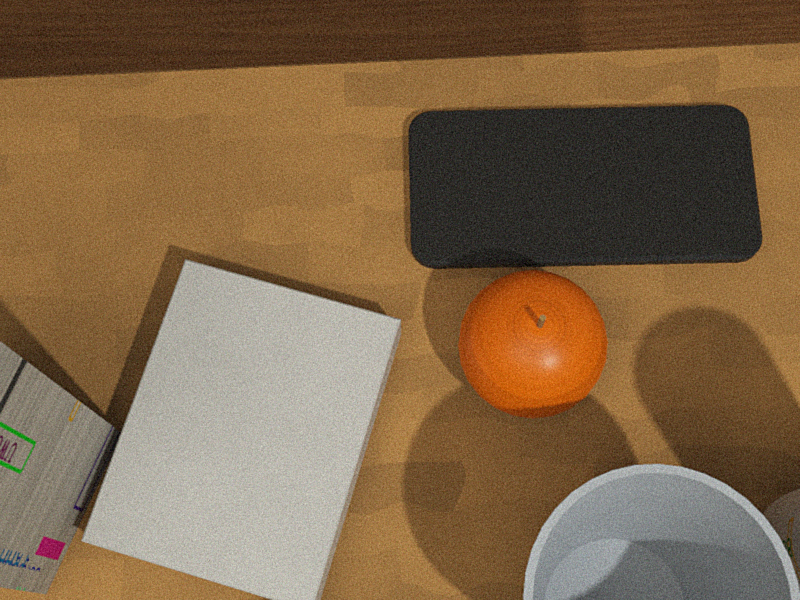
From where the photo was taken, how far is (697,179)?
0.506 meters

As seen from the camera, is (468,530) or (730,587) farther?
(468,530)

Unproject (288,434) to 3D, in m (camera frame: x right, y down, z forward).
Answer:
(-0.045, 0.054, 0.457)

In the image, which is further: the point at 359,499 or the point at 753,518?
the point at 359,499

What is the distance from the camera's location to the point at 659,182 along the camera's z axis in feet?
1.658

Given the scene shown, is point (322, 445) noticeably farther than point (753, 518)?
Yes

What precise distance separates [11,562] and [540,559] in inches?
7.54

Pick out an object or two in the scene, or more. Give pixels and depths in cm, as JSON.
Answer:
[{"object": "phone", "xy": [582, 187], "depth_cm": 50.5}]

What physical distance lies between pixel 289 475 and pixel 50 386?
4.23 inches

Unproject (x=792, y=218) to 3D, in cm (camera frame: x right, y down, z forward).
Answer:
(17.7, -3.7, 50.8)

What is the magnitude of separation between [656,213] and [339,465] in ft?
0.589

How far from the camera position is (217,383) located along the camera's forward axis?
0.463 m

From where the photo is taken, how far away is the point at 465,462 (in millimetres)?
477

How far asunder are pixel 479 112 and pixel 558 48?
96.6 cm

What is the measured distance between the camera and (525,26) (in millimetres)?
1449

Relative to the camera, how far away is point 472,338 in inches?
17.63

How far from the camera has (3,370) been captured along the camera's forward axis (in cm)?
34.7

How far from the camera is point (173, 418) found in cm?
45.9
